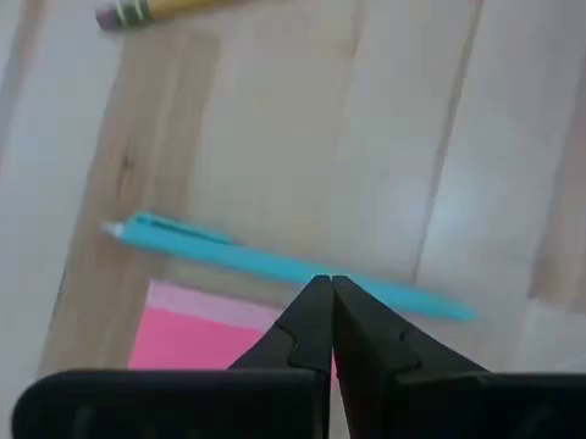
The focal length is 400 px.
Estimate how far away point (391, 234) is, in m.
0.154
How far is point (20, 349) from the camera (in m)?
0.154
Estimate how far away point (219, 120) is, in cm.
15.5
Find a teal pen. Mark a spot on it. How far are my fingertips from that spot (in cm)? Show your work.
Where the fingertips would meet: at (332, 290), depth ≈ 10.9 cm
Teal pen: at (151, 232), depth ≈ 14.9 cm
Forward = object depth − fingertip depth = 14.9 − 10.9 = 4.0 cm
Right of the fingertips ≈ -6.4 cm
Down from the fingertips ≈ -1.5 cm
Distance = √(forward² + right² + down²) = √(4.0² + (-6.4)² + (-1.5)²) = 7.7 cm
